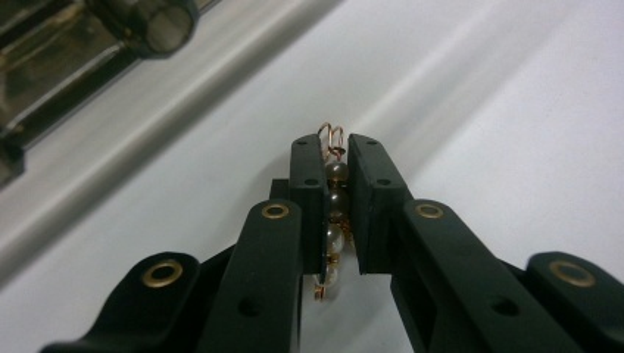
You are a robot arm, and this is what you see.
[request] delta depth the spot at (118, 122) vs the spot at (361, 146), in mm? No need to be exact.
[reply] 28
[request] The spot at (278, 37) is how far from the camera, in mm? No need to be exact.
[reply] 132
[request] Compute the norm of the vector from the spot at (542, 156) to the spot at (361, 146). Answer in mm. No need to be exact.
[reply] 69
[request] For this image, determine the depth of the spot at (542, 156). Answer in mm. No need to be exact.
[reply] 112
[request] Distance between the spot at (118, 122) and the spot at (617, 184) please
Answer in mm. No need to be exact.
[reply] 182
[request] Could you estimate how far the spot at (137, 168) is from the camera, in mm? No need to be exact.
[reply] 118
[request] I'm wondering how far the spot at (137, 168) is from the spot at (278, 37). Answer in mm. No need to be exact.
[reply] 76
